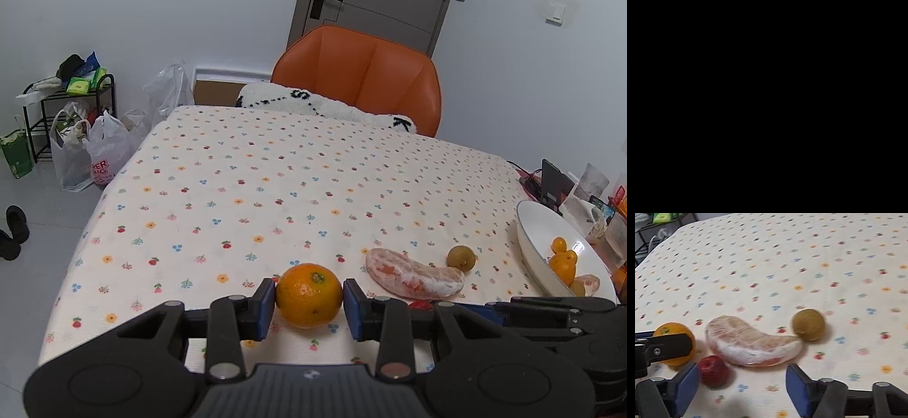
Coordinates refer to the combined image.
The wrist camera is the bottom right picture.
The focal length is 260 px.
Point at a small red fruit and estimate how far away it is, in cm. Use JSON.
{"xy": [714, 371], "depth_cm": 18.8}
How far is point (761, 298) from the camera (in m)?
0.263
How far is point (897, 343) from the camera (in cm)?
17.0
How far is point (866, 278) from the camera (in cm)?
23.7
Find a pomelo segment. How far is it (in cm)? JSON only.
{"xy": [752, 342], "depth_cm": 19.7}
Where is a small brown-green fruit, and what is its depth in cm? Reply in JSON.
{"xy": [808, 324], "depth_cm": 19.2}
